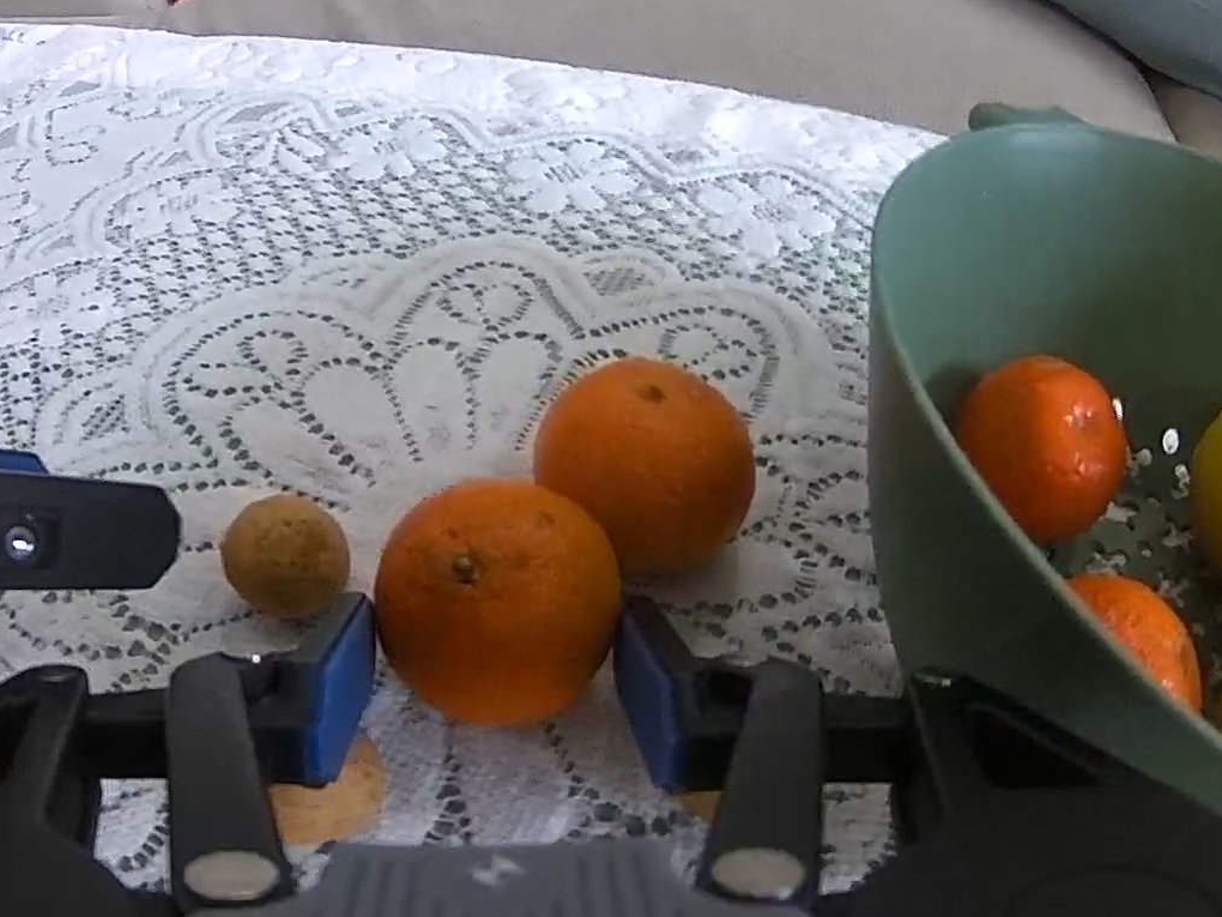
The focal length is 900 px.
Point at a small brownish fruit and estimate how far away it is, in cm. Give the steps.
Location: (286, 556)
Edge pixels: (237, 594), (338, 522)
Size in pixels = √((338 - 237)² + (594 - 522)²) = 124 px
Actual size ≈ 2.7 cm
Distance from the camera = focal length × actual size / size in pixels = 900 × 2.7 / 124 = 19.6 cm
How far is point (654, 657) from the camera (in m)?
0.112
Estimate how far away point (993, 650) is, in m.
0.101
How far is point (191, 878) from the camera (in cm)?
5.6
